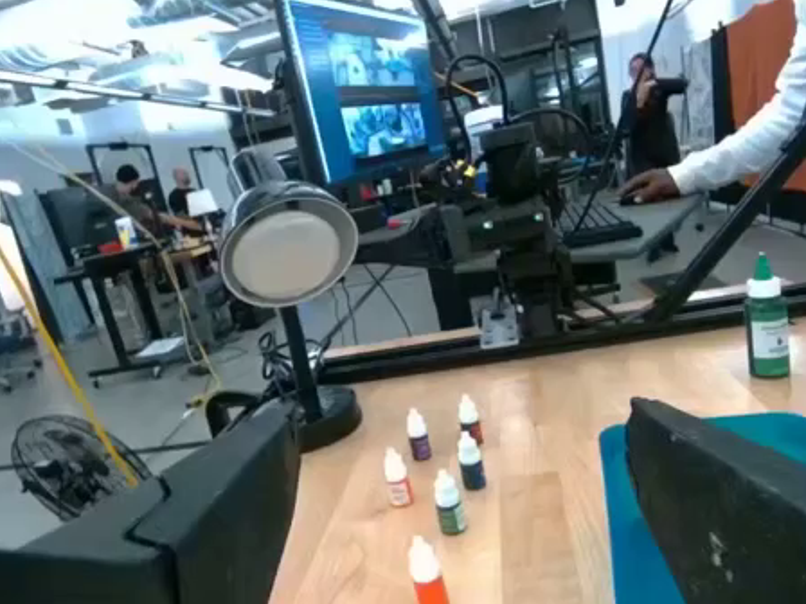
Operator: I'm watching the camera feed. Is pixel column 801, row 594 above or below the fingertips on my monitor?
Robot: below
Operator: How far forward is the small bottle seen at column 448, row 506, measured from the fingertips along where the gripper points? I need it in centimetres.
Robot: 25.5 cm
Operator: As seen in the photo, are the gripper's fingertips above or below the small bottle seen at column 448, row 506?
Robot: above
